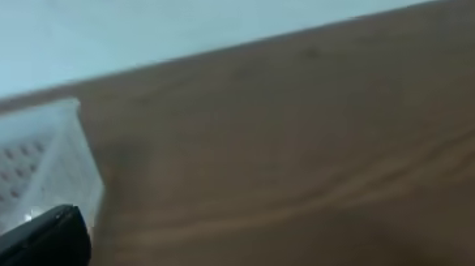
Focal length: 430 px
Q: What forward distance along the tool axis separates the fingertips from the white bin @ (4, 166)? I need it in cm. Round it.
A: 23
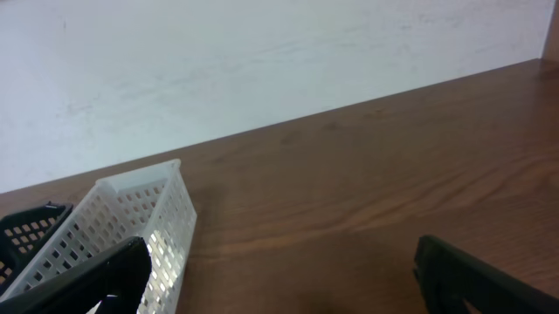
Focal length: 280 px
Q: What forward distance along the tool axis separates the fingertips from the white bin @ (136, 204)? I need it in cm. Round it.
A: 26
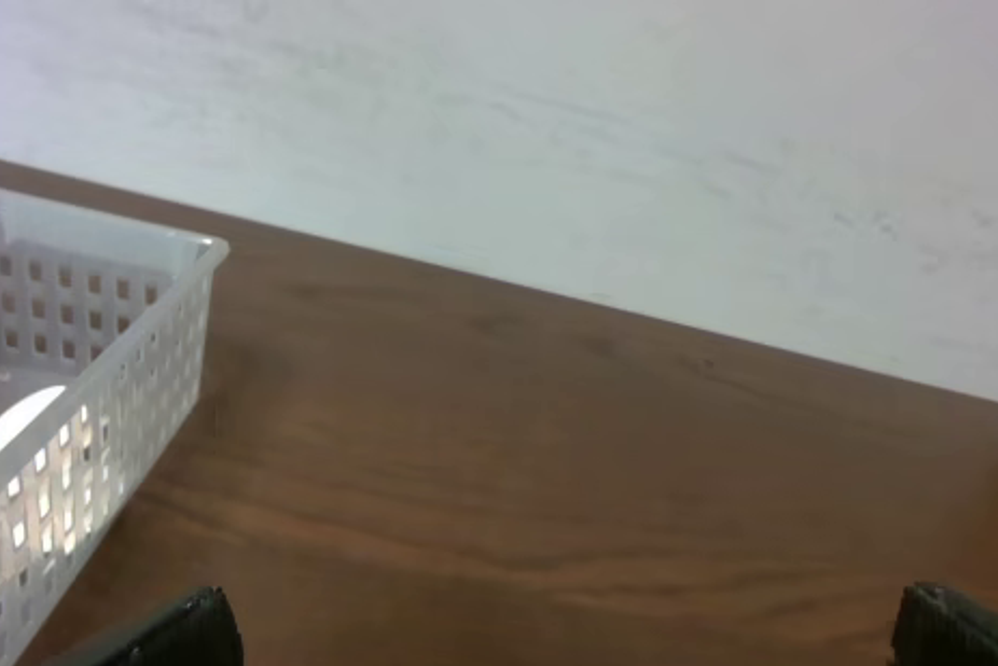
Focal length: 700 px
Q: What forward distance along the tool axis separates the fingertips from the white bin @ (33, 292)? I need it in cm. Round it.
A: 25
